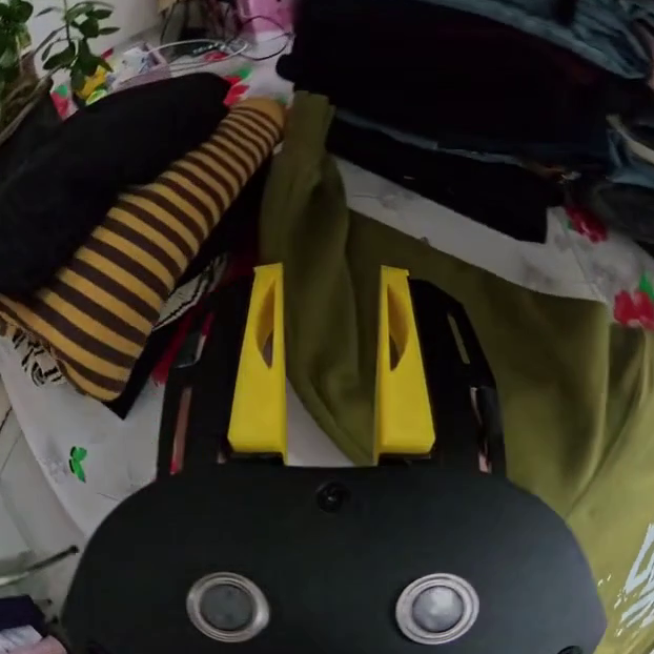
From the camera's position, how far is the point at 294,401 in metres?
0.245

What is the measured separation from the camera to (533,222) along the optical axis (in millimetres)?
265

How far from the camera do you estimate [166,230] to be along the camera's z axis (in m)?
0.149

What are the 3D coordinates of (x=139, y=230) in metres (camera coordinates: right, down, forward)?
(-0.103, -0.048, 0.136)

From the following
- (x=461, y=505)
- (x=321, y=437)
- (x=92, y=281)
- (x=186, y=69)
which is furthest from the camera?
(x=186, y=69)

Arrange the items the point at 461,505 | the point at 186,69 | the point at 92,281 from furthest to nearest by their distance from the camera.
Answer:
the point at 186,69 > the point at 92,281 > the point at 461,505

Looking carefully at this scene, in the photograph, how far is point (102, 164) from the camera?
0.378ft

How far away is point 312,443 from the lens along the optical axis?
0.771 feet

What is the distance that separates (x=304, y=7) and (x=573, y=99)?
0.252m

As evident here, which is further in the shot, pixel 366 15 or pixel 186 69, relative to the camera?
pixel 186 69

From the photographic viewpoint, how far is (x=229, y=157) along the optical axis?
17.9cm

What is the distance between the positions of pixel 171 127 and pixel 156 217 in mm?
62

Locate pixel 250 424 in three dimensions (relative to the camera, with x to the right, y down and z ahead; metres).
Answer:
(-0.019, 0.024, 0.071)

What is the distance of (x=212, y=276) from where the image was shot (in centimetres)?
26.2

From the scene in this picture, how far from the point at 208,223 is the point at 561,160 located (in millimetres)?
332

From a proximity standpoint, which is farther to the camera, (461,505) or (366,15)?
(366,15)

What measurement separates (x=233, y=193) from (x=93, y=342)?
0.440 feet

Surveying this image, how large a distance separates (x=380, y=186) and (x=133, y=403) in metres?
0.342

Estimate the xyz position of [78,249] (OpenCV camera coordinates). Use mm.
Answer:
(-129, -33, 117)

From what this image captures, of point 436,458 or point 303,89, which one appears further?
point 303,89

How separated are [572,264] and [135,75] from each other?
0.782 m

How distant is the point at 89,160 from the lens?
4.32 inches

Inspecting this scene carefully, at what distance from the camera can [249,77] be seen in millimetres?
387
